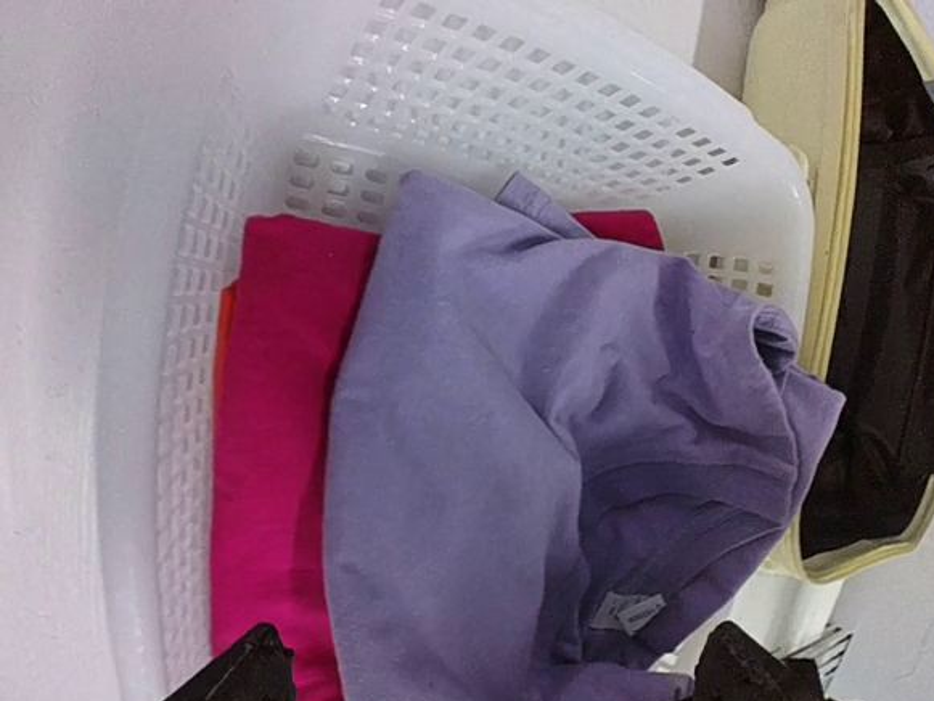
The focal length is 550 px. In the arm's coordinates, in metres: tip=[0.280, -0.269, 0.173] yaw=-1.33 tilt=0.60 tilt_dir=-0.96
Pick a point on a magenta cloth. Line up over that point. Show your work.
Magenta cloth: pixel (306, 269)
Spot straight below the gripper: (345, 490)
Error right in the image ≈ 0.000 m
Error up in the image ≈ 0.068 m
Image right, in the arm's axes = (cos(yaw), sin(yaw)) = (cos(-1.33), sin(-1.33)) = (0.238, -0.971)
Image up, in the arm's axes = (-sin(yaw), cos(yaw)) = (0.971, 0.238)
Move = error right × image right + error up × image up = 0.000 × (0.238, -0.971) + 0.068 × (0.971, 0.238) = (0.066, 0.016) m
New position = tip + move = (0.280, -0.269) + (0.066, 0.016) = (0.346, -0.253) m
Distance to move = √(0.066² + 0.016²) = 0.068 m
Lined up already (within 0.02 m)? 0.068 ≥ 0.02, so no
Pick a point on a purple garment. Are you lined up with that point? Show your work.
Purple garment: pixel (581, 433)
Spot straight below the gripper: (345, 490)
Error right in the image ≈ 0.106 m
Error up in the image ≈ -0.003 m
Image right, in the arm's axes = (cos(yaw), sin(yaw)) = (cos(-1.33), sin(-1.33)) = (0.238, -0.971)
Image up, in the arm's axes = (-sin(yaw), cos(yaw)) = (0.971, 0.238)
Move = error right × image right + error up × image up = 0.106 × (0.238, -0.971) + (-0.003) × (0.971, 0.238) = (0.022, -0.104) m
New position = tip + move = (0.280, -0.269) + (0.022, -0.104) = (0.302, -0.373) m
Distance to move = √(0.022² + (-0.104)²) = 0.106 m
Lined up (within 0.02 m)? 0.106 ≥ 0.02, so no
